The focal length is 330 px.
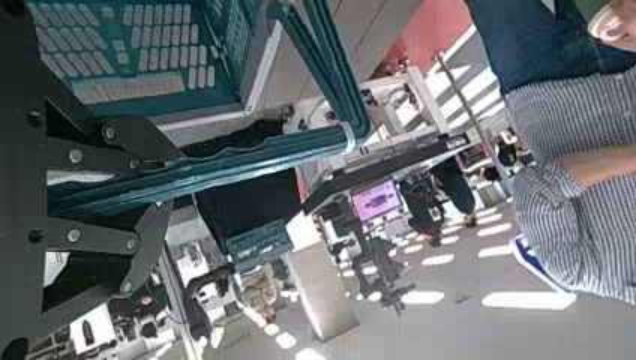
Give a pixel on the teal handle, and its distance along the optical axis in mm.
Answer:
(210,170), 125 mm

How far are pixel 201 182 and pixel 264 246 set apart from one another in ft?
7.769

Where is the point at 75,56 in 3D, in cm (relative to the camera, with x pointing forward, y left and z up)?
(25.6, 19.4, 10.2)

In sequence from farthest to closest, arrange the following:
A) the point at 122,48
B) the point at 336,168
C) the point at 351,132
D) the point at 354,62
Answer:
the point at 336,168 > the point at 354,62 > the point at 122,48 > the point at 351,132

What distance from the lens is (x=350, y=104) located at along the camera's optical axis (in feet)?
0.546

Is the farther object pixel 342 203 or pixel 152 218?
pixel 342 203

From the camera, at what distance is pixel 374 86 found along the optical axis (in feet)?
7.559

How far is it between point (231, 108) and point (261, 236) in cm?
218.5

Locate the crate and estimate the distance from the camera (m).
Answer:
(120,53), 0.271 m

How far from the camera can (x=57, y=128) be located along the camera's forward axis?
94 mm

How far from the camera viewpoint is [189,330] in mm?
2414

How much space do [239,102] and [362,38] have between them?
1.190 feet

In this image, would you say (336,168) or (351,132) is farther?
(336,168)

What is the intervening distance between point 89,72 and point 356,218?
1.935 meters

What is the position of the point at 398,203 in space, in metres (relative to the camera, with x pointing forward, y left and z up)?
(2.252, -0.540, -0.133)

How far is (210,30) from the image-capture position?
31.2 cm

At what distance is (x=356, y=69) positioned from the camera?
0.687 m

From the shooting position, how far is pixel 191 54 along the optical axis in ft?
0.986

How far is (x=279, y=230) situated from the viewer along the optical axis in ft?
8.158
